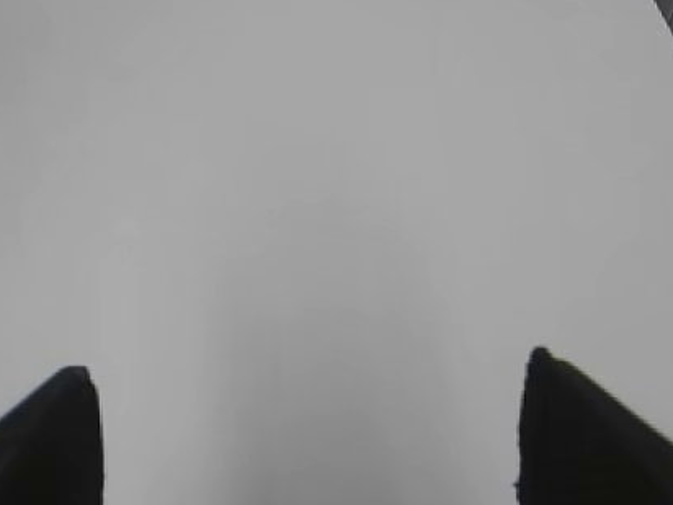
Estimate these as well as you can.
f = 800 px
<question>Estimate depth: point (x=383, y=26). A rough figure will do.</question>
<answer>510 millimeters</answer>
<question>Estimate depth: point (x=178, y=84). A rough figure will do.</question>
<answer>469 millimeters</answer>
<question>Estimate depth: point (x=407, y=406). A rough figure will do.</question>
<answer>363 millimeters</answer>
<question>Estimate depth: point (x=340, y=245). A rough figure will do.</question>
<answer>410 millimeters</answer>
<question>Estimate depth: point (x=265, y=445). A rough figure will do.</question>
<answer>348 millimeters</answer>
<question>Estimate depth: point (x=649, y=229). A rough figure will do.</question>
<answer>429 millimeters</answer>
